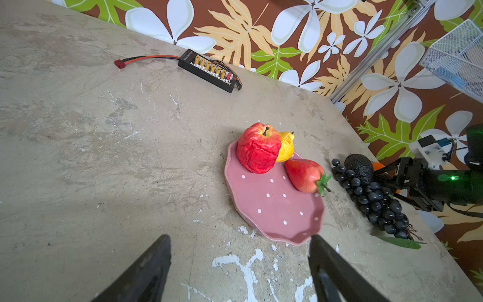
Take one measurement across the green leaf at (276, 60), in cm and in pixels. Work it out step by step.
Real size: about 8.6 cm
Edge pixels: (276, 49), (278, 74)
Size in pixels = sqrt((278 - 276)^2 + (74 - 49)^2) = 25 px
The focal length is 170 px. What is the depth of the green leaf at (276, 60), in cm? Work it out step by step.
Distance = focal length * real size / size in pixels = 170 * 8.6 / 25 = 58.5 cm
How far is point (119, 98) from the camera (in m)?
0.27
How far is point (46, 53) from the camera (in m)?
0.26
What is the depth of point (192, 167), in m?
0.26
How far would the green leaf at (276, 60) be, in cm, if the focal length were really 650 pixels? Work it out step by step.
Distance = focal length * real size / size in pixels = 650 * 8.6 / 25 = 223.6 cm
